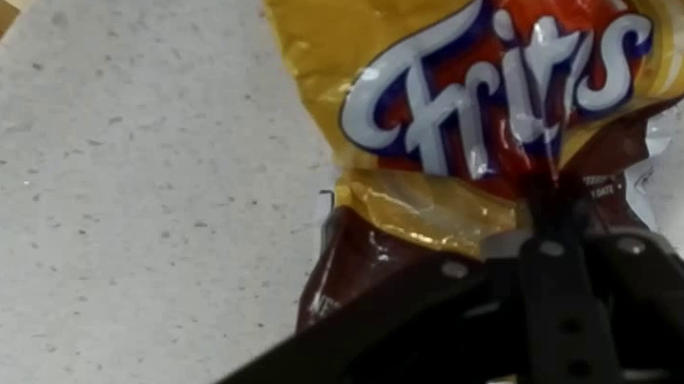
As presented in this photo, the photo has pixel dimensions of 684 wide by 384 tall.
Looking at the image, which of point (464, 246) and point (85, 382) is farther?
point (85, 382)

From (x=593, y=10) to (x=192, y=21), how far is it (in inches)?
3.85

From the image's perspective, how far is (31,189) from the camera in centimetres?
21.7

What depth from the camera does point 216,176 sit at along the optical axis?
0.212 m

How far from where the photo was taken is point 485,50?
0.147 metres

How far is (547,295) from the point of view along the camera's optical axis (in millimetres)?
105

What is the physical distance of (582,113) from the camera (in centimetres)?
14.9

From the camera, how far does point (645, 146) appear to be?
15.6 cm

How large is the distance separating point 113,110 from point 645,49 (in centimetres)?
13.8

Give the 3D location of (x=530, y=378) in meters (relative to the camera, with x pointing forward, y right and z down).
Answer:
(0.089, 0.024, 0.024)

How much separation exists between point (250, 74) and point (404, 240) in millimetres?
61

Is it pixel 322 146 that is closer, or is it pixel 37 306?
pixel 322 146

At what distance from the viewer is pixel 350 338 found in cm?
10.4

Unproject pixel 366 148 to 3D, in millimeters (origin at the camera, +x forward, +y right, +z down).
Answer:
(161, 6, -10)

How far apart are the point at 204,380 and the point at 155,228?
79mm

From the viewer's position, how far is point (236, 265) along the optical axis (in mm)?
236

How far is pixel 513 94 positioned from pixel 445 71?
16 mm

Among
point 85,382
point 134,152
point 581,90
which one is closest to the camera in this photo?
point 581,90

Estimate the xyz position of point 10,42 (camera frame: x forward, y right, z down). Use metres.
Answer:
(0.185, -0.083, -0.038)

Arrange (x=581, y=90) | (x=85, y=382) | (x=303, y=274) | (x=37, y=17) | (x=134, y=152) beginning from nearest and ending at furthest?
(x=581, y=90) → (x=37, y=17) → (x=134, y=152) → (x=303, y=274) → (x=85, y=382)

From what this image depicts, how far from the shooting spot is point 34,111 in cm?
19.9

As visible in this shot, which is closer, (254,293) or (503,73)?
(503,73)
